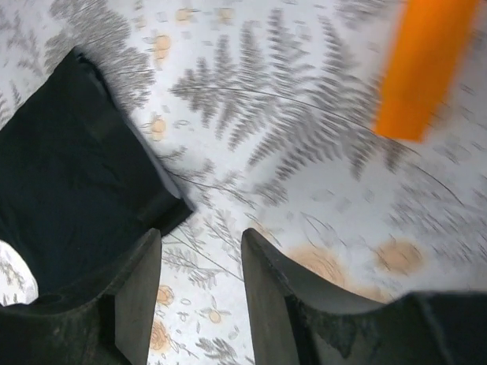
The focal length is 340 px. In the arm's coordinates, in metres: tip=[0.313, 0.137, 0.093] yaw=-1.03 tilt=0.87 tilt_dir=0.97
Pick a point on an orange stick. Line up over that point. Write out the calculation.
Orange stick: pixel (434, 31)
Where the gripper would land: (261, 206)
Gap right in the picture ≈ 0.090 m
Gap up in the picture ≈ 0.091 m
Picture right, in the arm's axes = (cos(yaw), sin(yaw)) = (cos(-1.03), sin(-1.03)) = (0.515, -0.857)
Picture up, in the arm's axes = (-sin(yaw), cos(yaw)) = (0.857, 0.515)
Move = gap right · picture right + gap up · picture up = 0.090 · (0.515, -0.857) + 0.091 · (0.857, 0.515) = (0.124, -0.030) m
New position = tip + move = (0.313, 0.137) + (0.124, -0.030) = (0.437, 0.107) m
Distance to move = √(0.124² + (-0.030)²) = 0.128 m
Lined up before moving (within 0.02 m)? 0.128 ≥ 0.02, so no
